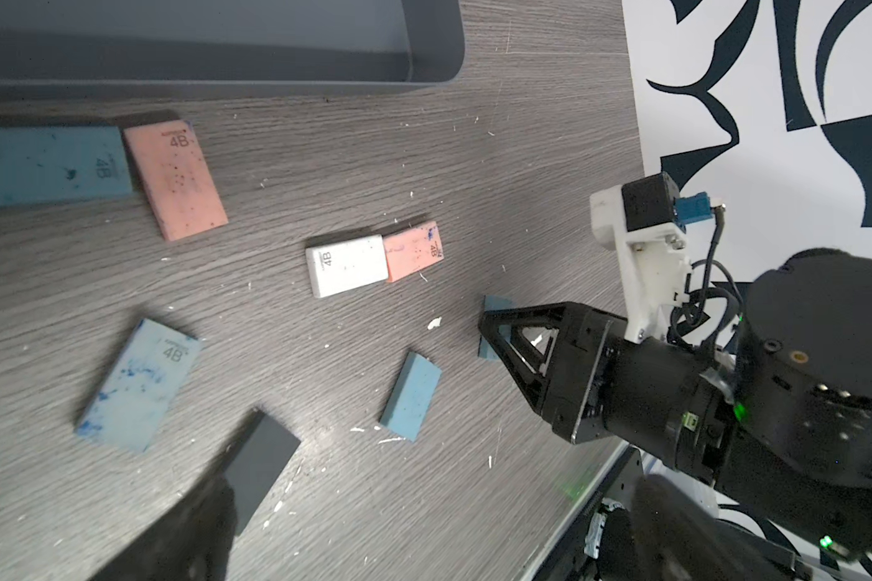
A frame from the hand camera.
- What lateral offset do the fingertips have to make up to be aligned with the dark eraser seen at 263,455?
- 7.6 centimetres left
- Q: in the tool frame, how should the end effector translate to align with the blue eraser seen at 18,164?
- 13.9 centimetres left / 5.3 centimetres up
- Distance from the jaw tips to the blue eraser seen at 18,164 along the approach axis?
- 7.9 centimetres
- Tell me how much farther the gripper must advance to line up with the dark eraser seen at 263,455.
- 7.5 centimetres
